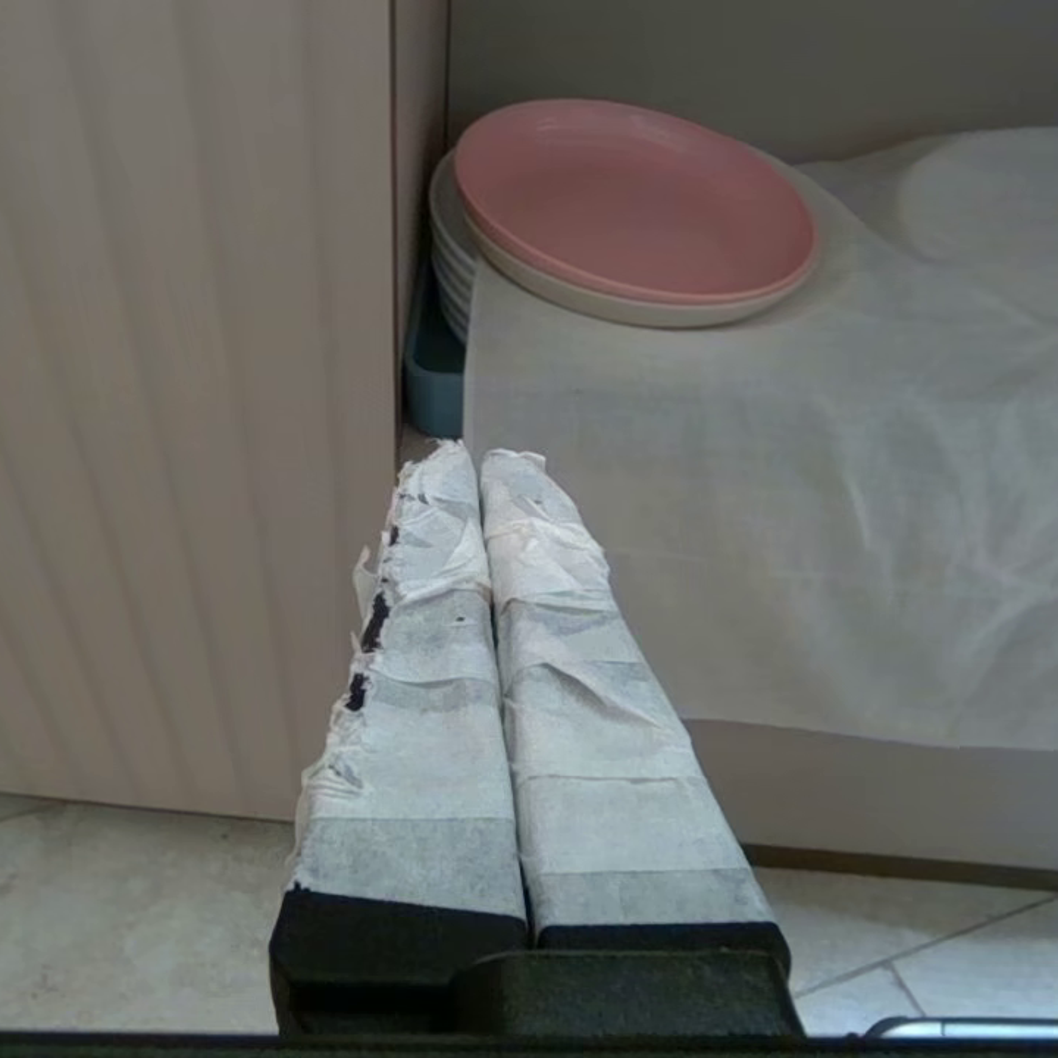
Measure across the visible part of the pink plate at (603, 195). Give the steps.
Real size ≈ 19.5 cm
Edge pixels: (455, 160), (815, 246)
Size in the image = sqrt((815 - 455)^2 + (246 - 160)^2) = 370 px
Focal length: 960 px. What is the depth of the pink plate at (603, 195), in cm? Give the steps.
Distance from the camera = focal length * real size / size in the image = 960 * 19.5 / 370 = 50.6 cm
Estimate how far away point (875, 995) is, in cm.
70.6
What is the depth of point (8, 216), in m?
0.398
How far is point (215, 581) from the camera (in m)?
0.553
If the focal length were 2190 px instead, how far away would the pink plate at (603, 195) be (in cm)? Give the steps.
Distance from the camera = focal length * real size / size in the image = 2190 * 19.5 / 370 = 115.4 cm
